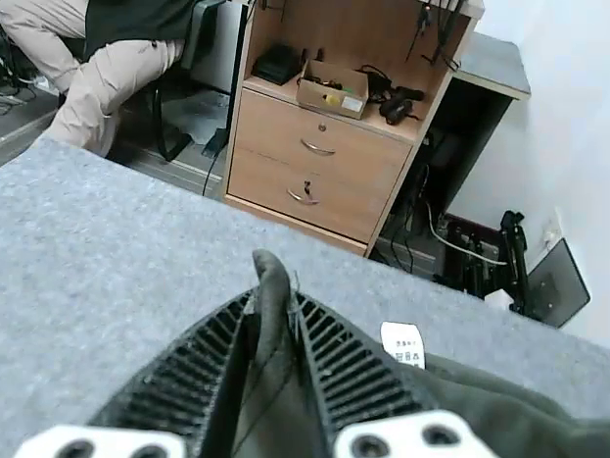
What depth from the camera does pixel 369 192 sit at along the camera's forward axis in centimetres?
136.6

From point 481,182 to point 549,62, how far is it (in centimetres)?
46.8

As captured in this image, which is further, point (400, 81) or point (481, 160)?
point (481, 160)

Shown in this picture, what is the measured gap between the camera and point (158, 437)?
2.80 inches

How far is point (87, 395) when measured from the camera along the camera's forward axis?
429mm

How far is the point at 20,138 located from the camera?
67.74 inches

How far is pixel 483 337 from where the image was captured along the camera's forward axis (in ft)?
1.827

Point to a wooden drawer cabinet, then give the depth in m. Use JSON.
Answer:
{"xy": [314, 169], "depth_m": 1.362}

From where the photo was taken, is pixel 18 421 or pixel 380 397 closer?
pixel 380 397

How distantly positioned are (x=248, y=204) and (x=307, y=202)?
20.5cm

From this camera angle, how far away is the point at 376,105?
135.2 cm

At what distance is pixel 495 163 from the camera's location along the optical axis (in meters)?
1.693

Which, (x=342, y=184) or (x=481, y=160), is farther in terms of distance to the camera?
(x=481, y=160)

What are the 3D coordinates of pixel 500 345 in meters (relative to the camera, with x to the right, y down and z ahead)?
(0.237, 0.141, 0.551)

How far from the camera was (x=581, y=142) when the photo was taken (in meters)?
1.358

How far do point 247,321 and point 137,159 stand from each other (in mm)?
1817

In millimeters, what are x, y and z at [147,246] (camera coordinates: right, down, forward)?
(-212, 24, 594)

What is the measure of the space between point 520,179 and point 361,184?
70.0cm

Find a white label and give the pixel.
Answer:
(402, 346)
